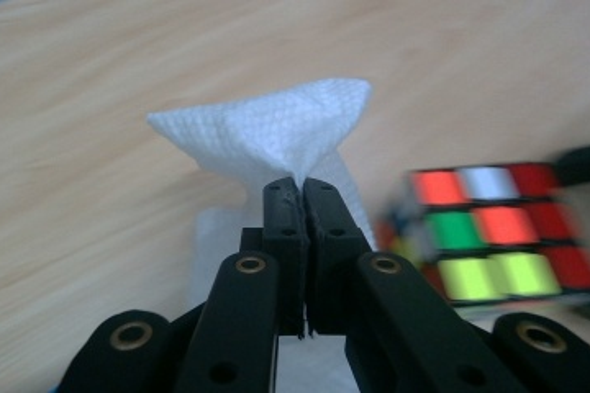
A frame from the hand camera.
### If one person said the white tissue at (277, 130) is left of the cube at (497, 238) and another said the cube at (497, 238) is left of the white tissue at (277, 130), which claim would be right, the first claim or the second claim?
the first claim

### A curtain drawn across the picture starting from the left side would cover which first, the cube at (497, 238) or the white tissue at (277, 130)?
the white tissue

